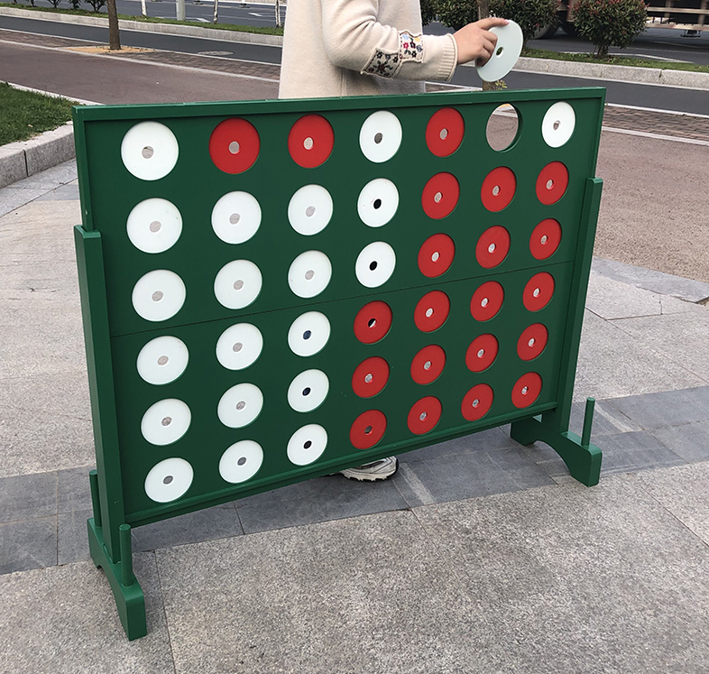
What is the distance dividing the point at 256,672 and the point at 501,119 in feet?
32.1

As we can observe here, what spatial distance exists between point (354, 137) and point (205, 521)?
1.33m

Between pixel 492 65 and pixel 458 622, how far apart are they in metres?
1.66

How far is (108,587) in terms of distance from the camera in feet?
7.60

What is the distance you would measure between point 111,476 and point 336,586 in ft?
2.42

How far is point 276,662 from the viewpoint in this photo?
208cm

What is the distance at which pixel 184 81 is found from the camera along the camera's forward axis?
46.4 feet

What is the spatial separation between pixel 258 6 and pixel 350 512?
124 ft

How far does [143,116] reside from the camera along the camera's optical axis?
1845mm

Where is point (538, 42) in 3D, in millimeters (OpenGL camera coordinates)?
(5088, 8151, -22085)

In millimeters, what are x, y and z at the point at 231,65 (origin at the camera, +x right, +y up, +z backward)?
(-2555, 5635, -16550)

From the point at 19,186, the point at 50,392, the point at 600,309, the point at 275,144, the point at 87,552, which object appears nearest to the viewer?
the point at 275,144

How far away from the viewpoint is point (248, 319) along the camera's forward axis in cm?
223

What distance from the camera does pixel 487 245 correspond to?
262 centimetres

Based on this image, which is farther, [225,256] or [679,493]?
[679,493]

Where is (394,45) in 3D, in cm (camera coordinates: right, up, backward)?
(12, 84, -229)

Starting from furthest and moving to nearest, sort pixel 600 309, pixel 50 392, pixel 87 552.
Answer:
pixel 600 309 → pixel 50 392 → pixel 87 552

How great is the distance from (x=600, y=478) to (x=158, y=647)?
1701mm

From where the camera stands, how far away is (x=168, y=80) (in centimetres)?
1415

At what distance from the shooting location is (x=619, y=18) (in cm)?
1653

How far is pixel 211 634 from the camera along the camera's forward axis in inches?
85.2

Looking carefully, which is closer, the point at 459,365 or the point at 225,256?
the point at 225,256

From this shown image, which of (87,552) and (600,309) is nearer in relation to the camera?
(87,552)
